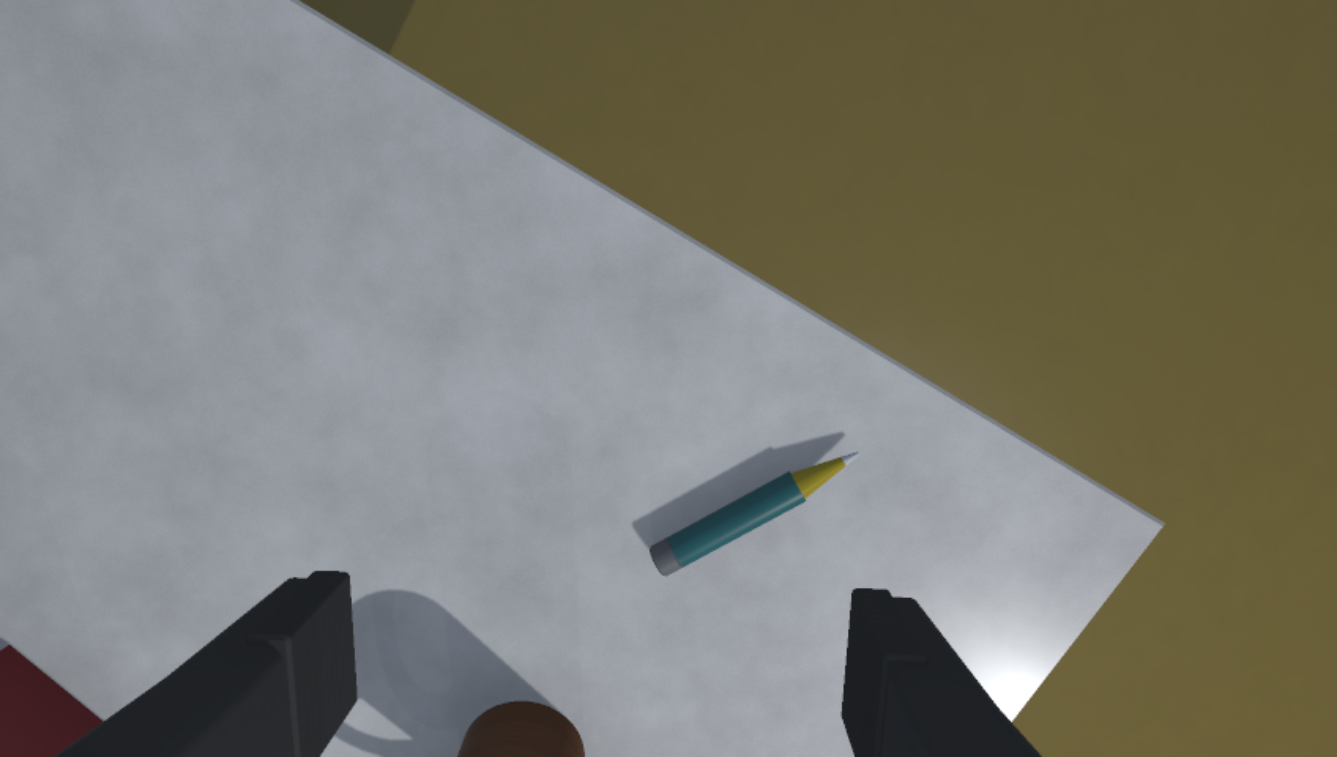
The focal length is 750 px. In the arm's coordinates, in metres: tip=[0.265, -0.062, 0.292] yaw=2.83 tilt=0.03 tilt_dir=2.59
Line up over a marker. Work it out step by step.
Marker: at (743, 516)
Where the gripper would land: (637, 353)
Error right in the image: about 0.053 m
Error up in the image: about -0.075 m
Image right, in the arm's axes = (cos(yaw), sin(yaw)) = (cos(2.83), sin(2.83)) = (-0.952, 0.307)
Image up, in the arm's axes = (-sin(yaw), cos(yaw)) = (-0.307, -0.952)
Move = error right * image right + error up * image up = 0.053 * (-0.952, 0.307) + (-0.075) * (-0.307, -0.952) = (-0.027, 0.088) m
Goal = tip + move = (0.265, -0.062) + (-0.027, 0.088) = (0.238, 0.026) m
Distance to move = sqrt((-0.027)^2 + 0.088^2) = 0.092 m
Lined up before moving (within 0.02 m)? 0.092 >= 0.02, so no
